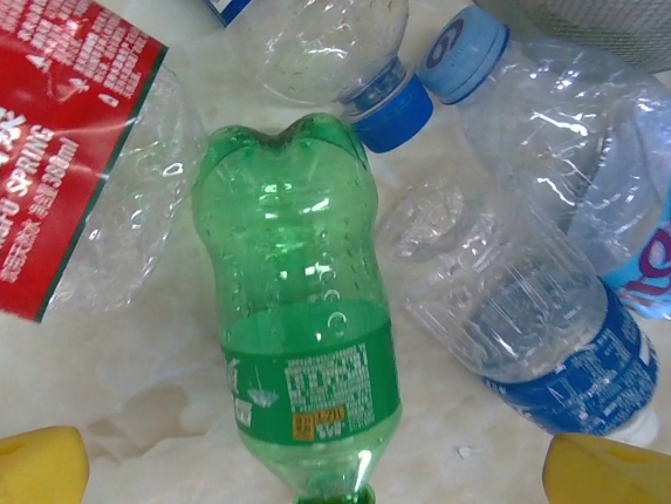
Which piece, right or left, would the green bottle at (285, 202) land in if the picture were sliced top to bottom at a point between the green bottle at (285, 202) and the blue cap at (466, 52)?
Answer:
left
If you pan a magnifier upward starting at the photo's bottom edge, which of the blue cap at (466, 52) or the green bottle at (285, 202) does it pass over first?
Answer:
the green bottle
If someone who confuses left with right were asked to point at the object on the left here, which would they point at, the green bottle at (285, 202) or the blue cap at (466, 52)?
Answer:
the blue cap
